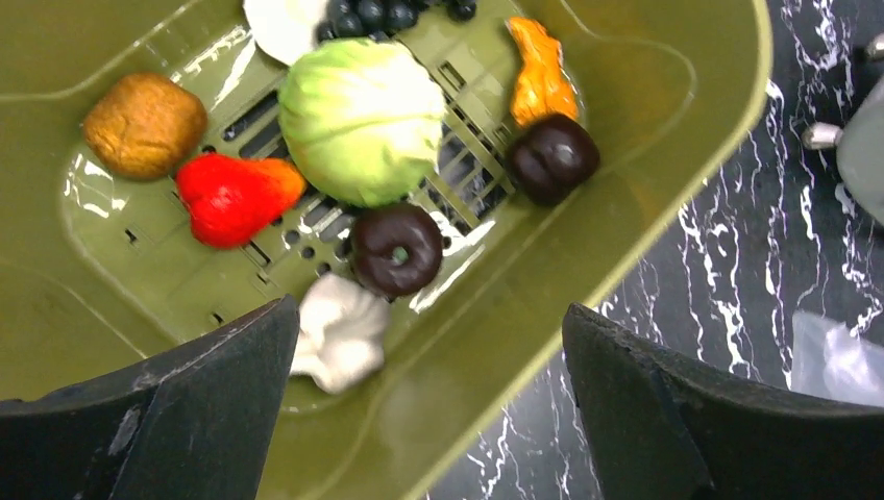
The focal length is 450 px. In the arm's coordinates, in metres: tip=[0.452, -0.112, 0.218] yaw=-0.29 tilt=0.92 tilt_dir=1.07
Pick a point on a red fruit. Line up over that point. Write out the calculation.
Red fruit: pixel (238, 193)
Where the gripper would land: (375, 287)
Offset right in the picture ≈ -0.080 m
Offset up in the picture ≈ 0.055 m
Picture right, in the arm's axes = (cos(yaw), sin(yaw)) = (cos(-0.29), sin(-0.29)) = (0.958, -0.286)
Picture up, in the arm's axes = (-sin(yaw), cos(yaw)) = (0.286, 0.958)
Move = offset right × picture right + offset up × picture up = -0.080 × (0.958, -0.286) + 0.055 × (0.286, 0.958) = (-0.061, 0.076) m
Goal = tip + move = (0.452, -0.112) + (-0.061, 0.076) = (0.391, -0.036) m
Distance to move = √((-0.061)² + 0.076²) = 0.097 m
Lined up before moving (within 0.02 m)? 0.097 ≥ 0.02, so no
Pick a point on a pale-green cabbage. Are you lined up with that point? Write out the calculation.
Pale-green cabbage: pixel (360, 96)
Where the gripper would land: (375, 287)
Offset right in the picture ≈ -0.014 m
Offset up in the picture ≈ 0.104 m
Picture right, in the arm's axes = (cos(yaw), sin(yaw)) = (cos(-0.29), sin(-0.29)) = (0.958, -0.286)
Picture up, in the arm's axes = (-sin(yaw), cos(yaw)) = (0.286, 0.958)
Move = offset right × picture right + offset up × picture up = -0.014 × (0.958, -0.286) + 0.104 × (0.286, 0.958) = (0.016, 0.104) m
Goal = tip + move = (0.452, -0.112) + (0.016, 0.104) = (0.468, -0.008) m
Distance to move = √(0.016² + 0.104²) = 0.105 m
Lined up (within 0.02 m)? 0.105 ≥ 0.02, so no
